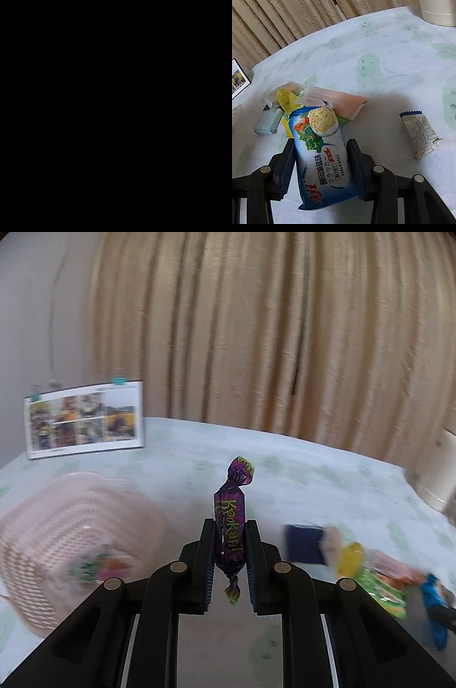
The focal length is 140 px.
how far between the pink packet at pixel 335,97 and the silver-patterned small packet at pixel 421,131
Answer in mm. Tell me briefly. ~110 mm
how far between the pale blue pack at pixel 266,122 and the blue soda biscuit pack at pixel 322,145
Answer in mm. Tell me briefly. ~167 mm
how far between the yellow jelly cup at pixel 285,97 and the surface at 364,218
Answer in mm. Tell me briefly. ~204 mm
